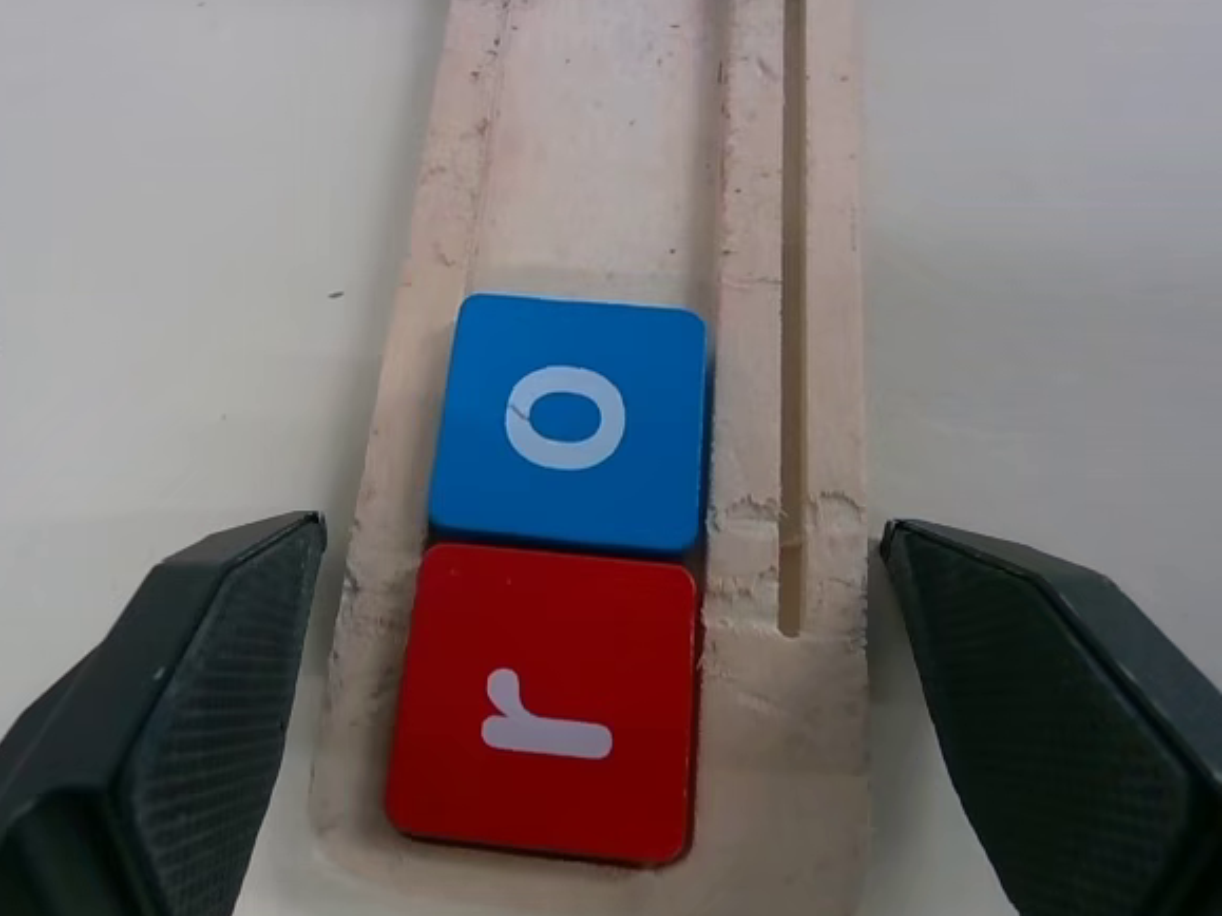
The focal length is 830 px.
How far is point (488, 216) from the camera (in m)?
0.116
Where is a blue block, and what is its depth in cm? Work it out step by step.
Pixel: (573, 435)
Edges: (444, 413), (703, 433)
Apparent span = √((703 - 444)² + (433 - 413)²) = 260 px
True span ≈ 3.0 cm
Distance = focal length × true span / apparent span = 830 × 3.0 / 260 = 9.6 cm
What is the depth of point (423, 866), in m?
0.088
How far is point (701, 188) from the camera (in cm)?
11.5
